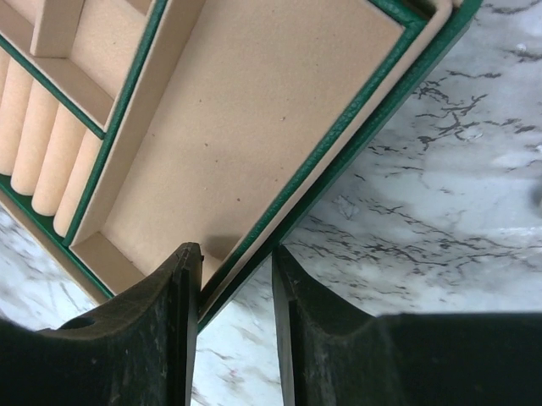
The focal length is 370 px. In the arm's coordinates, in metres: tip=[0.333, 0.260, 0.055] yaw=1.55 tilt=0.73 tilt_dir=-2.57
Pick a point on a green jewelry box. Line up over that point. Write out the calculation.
Green jewelry box: at (258, 93)
Where the gripper would land: (236, 251)
Gap right in the image ≈ 0.012 m
Gap up in the image ≈ 0.062 m
Image right, in the arm's axes = (cos(yaw), sin(yaw)) = (cos(1.55), sin(1.55)) = (0.021, 1.000)
Image up, in the arm's axes = (-sin(yaw), cos(yaw)) = (-1.000, 0.021)
Move = gap right * image right + gap up * image up = 0.012 * (0.021, 1.000) + 0.062 * (-1.000, 0.021) = (-0.062, 0.013) m
Target = tip + move = (0.333, 0.260) + (-0.062, 0.013) = (0.271, 0.273) m
Length of the move = sqrt((-0.062)^2 + 0.013^2) = 0.063 m
Lined up already (within 0.02 m)? 0.063 >= 0.02, so no
